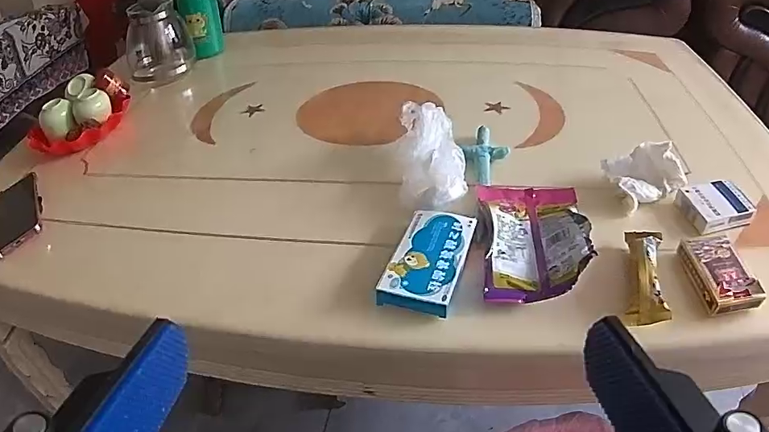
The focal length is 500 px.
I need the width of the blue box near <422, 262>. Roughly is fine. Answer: Roughly 6 centimetres
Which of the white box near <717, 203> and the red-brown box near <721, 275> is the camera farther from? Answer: The white box
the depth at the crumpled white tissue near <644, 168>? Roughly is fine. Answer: Roughly 51 centimetres
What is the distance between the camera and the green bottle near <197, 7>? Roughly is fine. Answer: Roughly 90 centimetres
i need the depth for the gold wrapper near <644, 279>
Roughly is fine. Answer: Roughly 38 centimetres
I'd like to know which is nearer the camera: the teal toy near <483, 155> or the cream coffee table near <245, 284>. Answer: The cream coffee table
